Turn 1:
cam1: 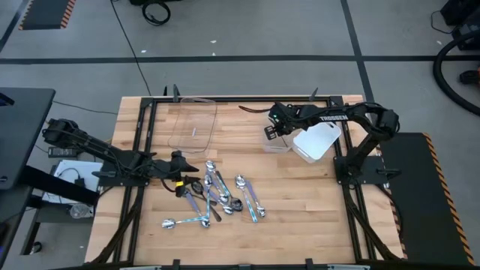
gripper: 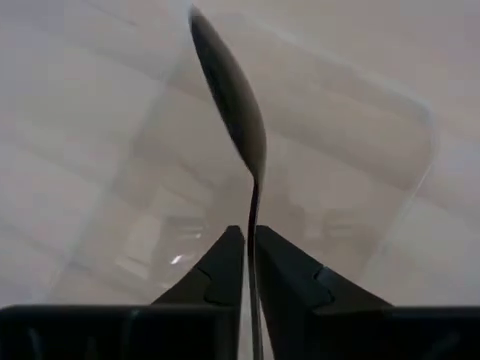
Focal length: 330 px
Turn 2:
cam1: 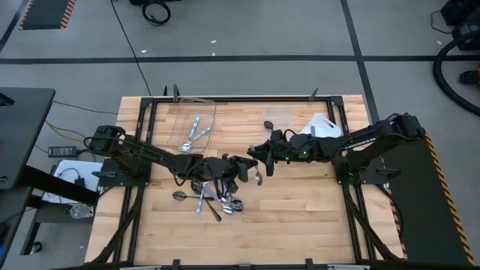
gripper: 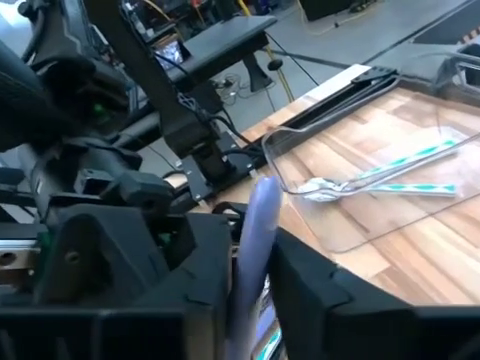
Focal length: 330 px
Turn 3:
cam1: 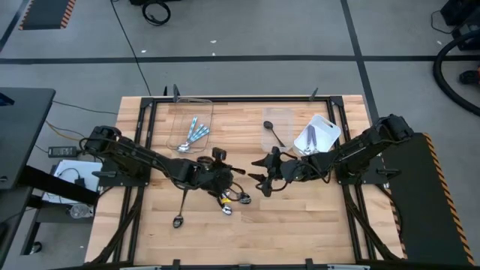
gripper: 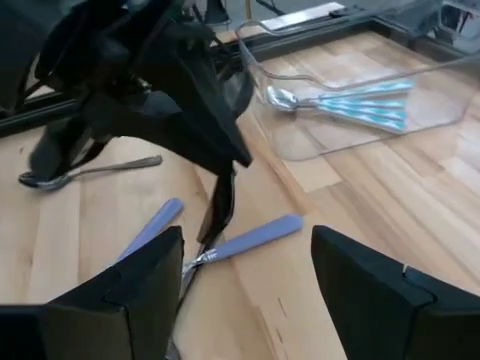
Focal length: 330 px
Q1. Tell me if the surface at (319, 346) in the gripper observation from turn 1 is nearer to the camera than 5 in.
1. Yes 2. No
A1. 1. Yes

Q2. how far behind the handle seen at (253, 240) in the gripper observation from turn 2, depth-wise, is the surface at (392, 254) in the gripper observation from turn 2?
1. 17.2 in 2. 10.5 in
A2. 2. 10.5 in

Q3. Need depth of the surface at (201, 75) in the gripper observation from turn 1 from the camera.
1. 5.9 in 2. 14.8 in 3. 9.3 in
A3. 1. 5.9 in

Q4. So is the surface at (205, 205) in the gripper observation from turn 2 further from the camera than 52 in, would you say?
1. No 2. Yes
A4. 1. No

